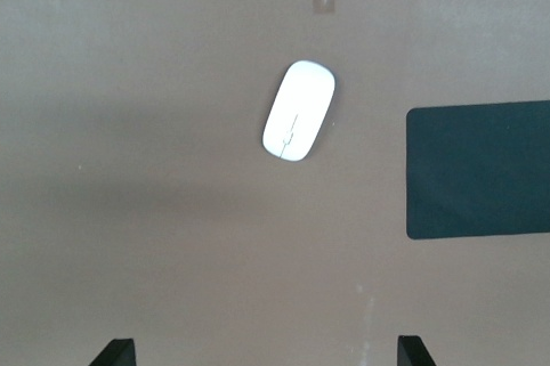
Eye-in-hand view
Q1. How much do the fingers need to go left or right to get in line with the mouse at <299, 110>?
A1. Something like 0.5 in to the right.

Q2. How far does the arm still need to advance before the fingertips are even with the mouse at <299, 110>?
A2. About 13.6 in along the axis.

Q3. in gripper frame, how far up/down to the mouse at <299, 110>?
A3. The gripper should go 4.3 in up.

